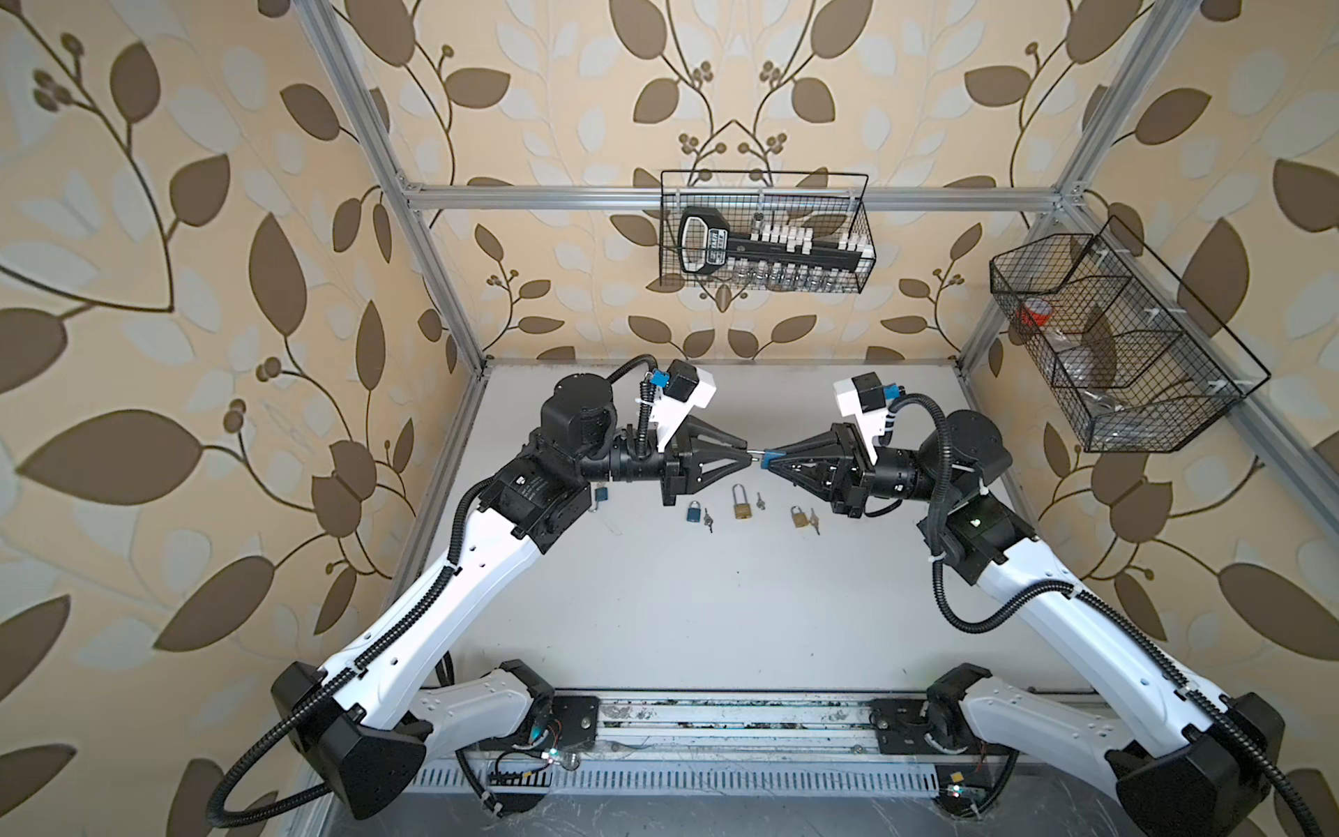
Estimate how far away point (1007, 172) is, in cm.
91.6
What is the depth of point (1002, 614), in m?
0.479
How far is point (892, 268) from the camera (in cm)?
106.3
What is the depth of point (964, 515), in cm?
53.6
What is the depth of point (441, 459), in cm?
112.2
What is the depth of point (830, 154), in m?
0.885
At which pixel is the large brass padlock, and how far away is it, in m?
(743, 510), 0.972 m
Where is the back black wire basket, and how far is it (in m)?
(752, 231), 0.832 m
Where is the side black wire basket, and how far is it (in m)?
(1102, 324), 0.818 m
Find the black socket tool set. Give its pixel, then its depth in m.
(772, 254), 0.847 m
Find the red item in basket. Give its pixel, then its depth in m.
(1037, 311), 0.893 m
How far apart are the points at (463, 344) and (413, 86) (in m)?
0.535
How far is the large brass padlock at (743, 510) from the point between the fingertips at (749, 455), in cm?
41.4
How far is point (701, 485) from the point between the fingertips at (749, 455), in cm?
6.6
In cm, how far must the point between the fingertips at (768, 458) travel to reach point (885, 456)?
12.7
